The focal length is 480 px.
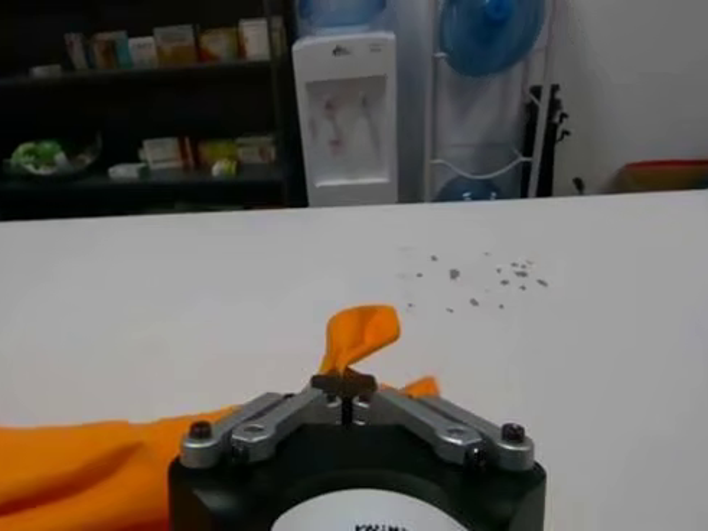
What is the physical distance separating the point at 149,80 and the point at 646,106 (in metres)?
1.774

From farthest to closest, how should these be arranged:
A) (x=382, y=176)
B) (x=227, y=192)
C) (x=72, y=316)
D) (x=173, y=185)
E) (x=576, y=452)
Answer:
(x=227, y=192), (x=173, y=185), (x=382, y=176), (x=72, y=316), (x=576, y=452)

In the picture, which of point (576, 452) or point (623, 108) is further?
point (623, 108)

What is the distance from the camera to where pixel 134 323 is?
1.254 feet

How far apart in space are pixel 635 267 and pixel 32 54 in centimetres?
214.7

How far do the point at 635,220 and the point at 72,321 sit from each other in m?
0.530

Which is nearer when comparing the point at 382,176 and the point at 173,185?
the point at 382,176

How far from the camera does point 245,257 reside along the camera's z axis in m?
0.466

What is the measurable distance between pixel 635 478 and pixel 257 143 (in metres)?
1.663

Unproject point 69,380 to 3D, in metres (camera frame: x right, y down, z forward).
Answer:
(-0.205, 0.083, 0.327)

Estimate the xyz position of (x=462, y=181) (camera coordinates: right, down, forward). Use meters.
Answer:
(0.358, -0.283, 1.638)

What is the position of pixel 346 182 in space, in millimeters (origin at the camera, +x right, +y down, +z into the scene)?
(-27, -265, 1538)

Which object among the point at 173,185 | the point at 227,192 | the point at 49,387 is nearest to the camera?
the point at 49,387

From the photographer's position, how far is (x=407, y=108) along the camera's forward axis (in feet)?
5.683

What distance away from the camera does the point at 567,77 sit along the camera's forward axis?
1661mm

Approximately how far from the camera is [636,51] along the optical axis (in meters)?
1.613

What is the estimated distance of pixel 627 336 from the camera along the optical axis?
0.340 m

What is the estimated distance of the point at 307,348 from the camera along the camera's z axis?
1.133 feet

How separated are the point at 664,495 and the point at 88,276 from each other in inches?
18.73

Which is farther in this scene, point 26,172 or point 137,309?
point 26,172

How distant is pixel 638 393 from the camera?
296 mm

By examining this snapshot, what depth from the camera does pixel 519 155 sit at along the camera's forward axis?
1.723 metres

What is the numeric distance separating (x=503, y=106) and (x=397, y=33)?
451 mm
